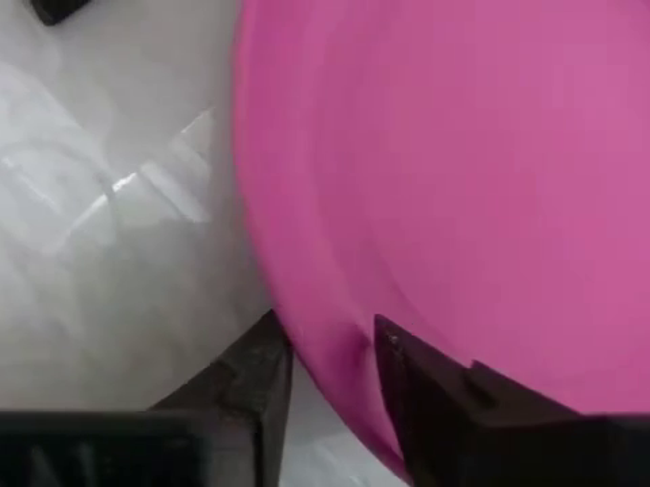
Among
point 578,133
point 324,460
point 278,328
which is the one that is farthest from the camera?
point 578,133

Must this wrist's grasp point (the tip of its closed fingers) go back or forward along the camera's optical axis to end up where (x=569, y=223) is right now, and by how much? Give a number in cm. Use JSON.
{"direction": "forward", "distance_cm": 3.2}

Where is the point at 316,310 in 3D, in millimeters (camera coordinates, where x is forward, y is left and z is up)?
(100, 2, -15)

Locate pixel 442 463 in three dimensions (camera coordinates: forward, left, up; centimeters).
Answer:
(7.0, -1.8, -3.4)

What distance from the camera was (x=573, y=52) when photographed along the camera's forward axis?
0.145m

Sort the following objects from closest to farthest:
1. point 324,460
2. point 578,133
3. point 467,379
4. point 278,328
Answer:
point 467,379 → point 278,328 → point 324,460 → point 578,133

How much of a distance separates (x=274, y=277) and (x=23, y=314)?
55 millimetres

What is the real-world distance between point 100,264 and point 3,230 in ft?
0.069

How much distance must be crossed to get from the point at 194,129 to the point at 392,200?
0.180ft

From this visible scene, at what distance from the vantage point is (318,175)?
11.1cm

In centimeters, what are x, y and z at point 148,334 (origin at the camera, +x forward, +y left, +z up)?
(9.9, 4.1, -2.1)

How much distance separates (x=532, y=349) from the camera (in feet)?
0.440

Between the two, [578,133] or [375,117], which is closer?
[375,117]

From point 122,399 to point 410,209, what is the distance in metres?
0.088

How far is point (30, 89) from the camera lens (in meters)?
0.090

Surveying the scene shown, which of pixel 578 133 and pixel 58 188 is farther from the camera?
pixel 578 133

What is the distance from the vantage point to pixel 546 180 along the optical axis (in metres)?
0.140

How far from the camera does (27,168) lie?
0.294 feet

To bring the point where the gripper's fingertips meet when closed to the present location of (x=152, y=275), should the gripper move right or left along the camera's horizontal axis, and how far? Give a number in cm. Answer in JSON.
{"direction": "left", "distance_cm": 4.1}

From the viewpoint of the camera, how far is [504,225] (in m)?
0.134

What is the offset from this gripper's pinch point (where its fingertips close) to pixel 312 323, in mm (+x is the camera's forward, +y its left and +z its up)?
(-12, 3, 1)

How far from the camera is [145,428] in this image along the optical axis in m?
0.034

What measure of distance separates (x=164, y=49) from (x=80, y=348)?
72 mm

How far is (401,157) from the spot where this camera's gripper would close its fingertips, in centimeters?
4.9

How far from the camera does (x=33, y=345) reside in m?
0.090

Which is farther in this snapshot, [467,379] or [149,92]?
[149,92]

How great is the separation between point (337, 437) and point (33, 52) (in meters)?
0.119
